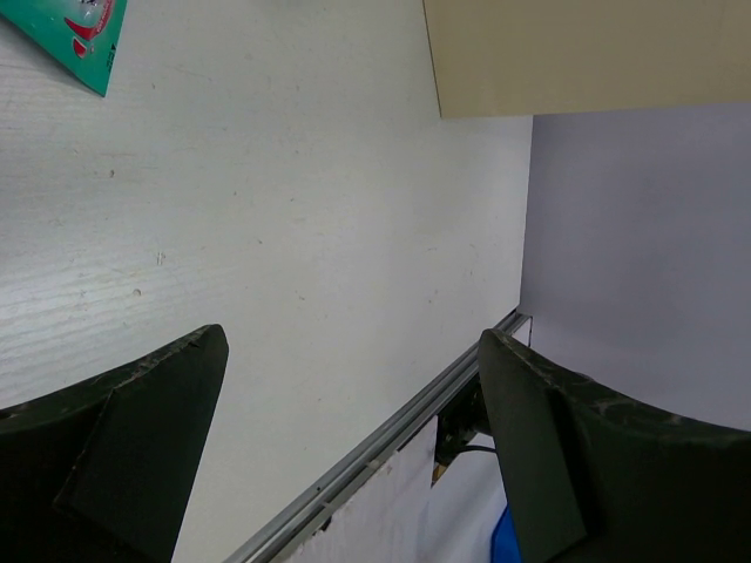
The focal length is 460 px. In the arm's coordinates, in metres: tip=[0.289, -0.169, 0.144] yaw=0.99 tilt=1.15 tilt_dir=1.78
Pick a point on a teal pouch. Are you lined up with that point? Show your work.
Teal pouch: pixel (79, 29)
Where the gripper would land if lowered vertically: (128, 295)
Gap right in the image ≈ -0.023 m
Gap up in the image ≈ 0.106 m
Image right, in the arm's axes = (cos(yaw), sin(yaw)) = (cos(0.99), sin(0.99)) = (0.549, 0.836)
Image up, in the arm's axes = (-sin(yaw), cos(yaw)) = (-0.836, 0.549)
Move = gap right × image right + gap up × image up = -0.023 × (0.549, 0.836) + 0.106 × (-0.836, 0.549) = (-0.101, 0.039) m
New position = tip + move = (0.289, -0.169) + (-0.101, 0.039) = (0.188, -0.130) m
Distance to move = √((-0.101)² + 0.039²) = 0.108 m
Lined up (within 0.02 m)? 0.108 ≥ 0.02, so no
